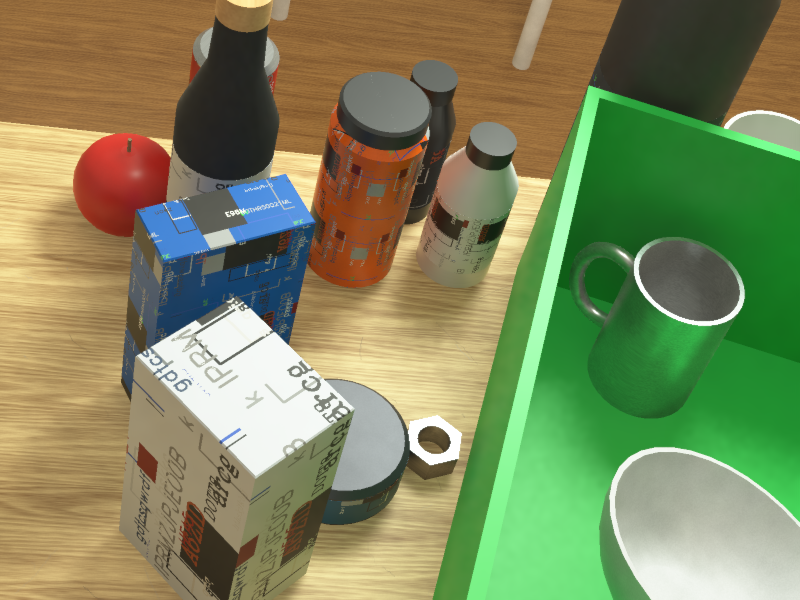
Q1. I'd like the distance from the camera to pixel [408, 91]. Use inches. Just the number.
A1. 35

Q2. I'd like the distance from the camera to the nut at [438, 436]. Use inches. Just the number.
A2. 35

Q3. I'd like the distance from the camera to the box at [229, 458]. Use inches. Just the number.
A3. 27

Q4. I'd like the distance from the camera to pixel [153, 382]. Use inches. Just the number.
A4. 27

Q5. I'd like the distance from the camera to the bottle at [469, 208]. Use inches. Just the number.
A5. 36

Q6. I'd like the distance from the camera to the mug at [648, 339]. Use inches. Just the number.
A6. 35

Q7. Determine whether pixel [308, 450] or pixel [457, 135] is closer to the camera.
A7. pixel [308, 450]

